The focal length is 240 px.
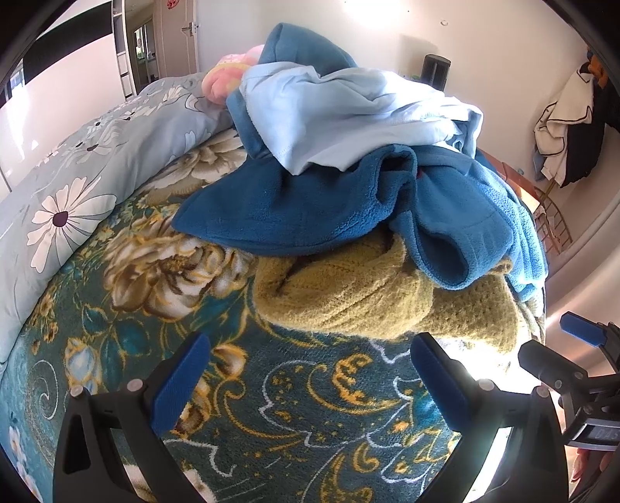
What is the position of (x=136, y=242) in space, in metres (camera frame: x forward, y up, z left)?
(0.245, 0.031, 0.220)

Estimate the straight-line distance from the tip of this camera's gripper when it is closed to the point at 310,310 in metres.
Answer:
0.012

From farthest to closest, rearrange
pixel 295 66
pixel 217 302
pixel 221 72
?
1. pixel 221 72
2. pixel 217 302
3. pixel 295 66

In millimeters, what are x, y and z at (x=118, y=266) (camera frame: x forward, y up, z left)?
(224, 1, 235)

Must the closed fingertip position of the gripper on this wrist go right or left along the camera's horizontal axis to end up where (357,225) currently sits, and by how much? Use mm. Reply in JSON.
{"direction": "right", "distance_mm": 31}

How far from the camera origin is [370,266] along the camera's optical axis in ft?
0.479

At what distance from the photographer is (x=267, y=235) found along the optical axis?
18.7 centimetres

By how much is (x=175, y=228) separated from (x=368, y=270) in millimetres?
224

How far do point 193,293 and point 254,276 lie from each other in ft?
0.206

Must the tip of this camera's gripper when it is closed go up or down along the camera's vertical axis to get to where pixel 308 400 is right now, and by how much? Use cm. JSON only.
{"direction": "down", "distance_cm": 6.9}

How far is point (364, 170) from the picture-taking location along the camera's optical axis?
15.8 centimetres

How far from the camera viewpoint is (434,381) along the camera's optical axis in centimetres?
8.0

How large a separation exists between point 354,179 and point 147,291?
228 mm

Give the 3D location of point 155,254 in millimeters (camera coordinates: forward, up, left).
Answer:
(236, 15, 180)

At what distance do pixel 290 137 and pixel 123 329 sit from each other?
0.246 metres

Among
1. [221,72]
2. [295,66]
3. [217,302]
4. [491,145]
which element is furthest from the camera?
[491,145]

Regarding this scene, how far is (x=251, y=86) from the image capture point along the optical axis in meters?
0.149

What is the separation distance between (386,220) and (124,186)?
0.360m

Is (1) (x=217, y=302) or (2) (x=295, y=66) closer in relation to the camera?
(2) (x=295, y=66)

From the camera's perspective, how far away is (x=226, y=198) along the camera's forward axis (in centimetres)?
22.5

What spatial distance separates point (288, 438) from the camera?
0.485 feet

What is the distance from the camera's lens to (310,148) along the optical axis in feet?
0.604

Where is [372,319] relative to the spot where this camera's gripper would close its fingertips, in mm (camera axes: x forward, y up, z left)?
(6, 4, -37)

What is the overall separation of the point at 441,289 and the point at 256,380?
0.164 metres

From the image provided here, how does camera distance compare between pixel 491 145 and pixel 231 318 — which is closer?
pixel 231 318

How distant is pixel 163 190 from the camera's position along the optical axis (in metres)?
0.300

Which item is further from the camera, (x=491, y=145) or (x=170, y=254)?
(x=491, y=145)
